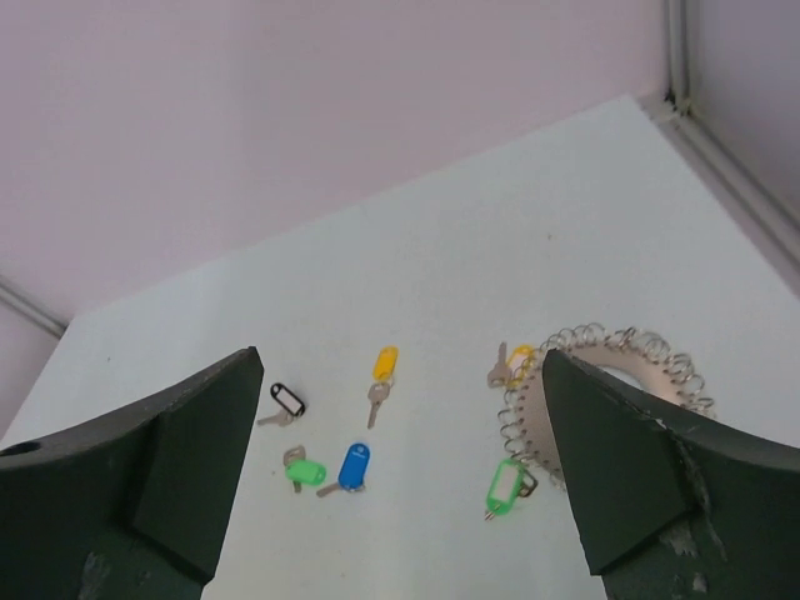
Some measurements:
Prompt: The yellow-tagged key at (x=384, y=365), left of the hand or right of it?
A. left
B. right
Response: A.

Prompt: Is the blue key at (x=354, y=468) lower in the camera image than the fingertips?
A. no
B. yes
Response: B.

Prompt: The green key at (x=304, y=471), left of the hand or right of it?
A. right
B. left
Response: B.

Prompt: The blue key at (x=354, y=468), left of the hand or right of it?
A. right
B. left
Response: B.

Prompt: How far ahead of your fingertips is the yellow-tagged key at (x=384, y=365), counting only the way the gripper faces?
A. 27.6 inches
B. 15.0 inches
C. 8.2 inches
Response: C.

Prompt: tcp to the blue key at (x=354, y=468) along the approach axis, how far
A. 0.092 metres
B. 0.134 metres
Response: A.

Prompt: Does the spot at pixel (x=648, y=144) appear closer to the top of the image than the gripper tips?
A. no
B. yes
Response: B.

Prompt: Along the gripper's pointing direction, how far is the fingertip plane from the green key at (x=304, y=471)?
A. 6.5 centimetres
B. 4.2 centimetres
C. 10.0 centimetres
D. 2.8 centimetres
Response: C.

